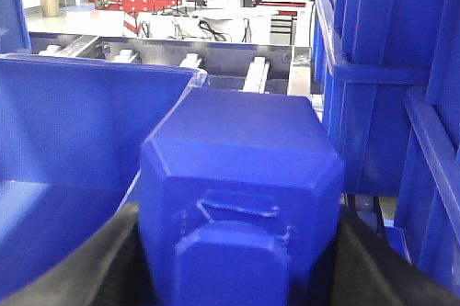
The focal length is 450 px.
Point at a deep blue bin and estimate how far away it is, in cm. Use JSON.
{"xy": [242, 170], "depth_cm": 9.2}
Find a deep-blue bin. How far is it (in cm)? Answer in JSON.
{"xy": [442, 195], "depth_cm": 32.1}
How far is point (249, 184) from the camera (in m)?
0.089
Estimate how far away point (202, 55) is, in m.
0.974
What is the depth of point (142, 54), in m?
1.009
